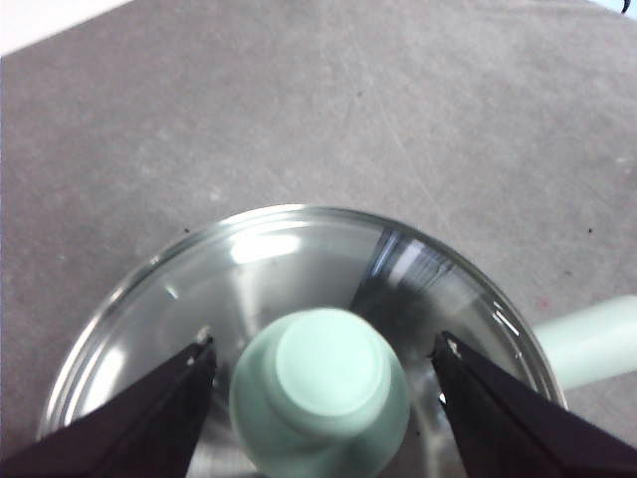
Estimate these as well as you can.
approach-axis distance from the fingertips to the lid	2 in
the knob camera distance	4 in
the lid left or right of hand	left
